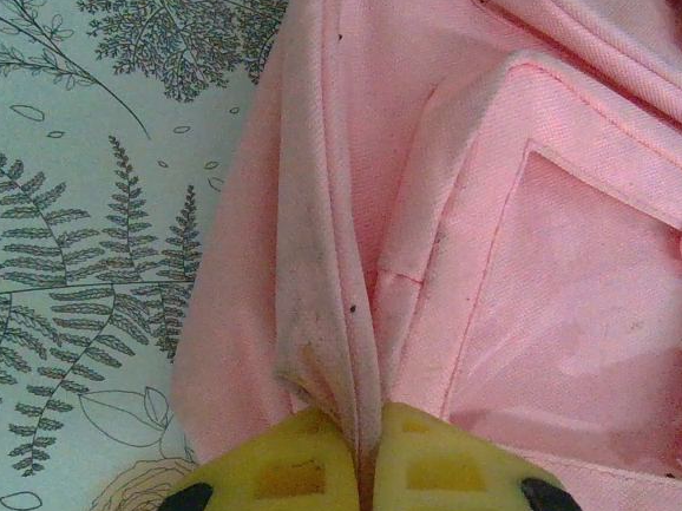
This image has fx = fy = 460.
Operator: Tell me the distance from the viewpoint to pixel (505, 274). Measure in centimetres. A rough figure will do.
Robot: Roughly 18 centimetres.
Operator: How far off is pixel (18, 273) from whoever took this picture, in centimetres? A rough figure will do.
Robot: Roughly 13 centimetres.
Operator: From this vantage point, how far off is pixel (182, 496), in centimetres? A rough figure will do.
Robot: Roughly 6 centimetres.
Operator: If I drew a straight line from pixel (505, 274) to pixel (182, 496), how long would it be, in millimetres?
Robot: Roughly 151 millimetres.
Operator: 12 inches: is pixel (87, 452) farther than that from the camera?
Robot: No.
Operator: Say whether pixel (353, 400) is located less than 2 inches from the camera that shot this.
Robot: No.
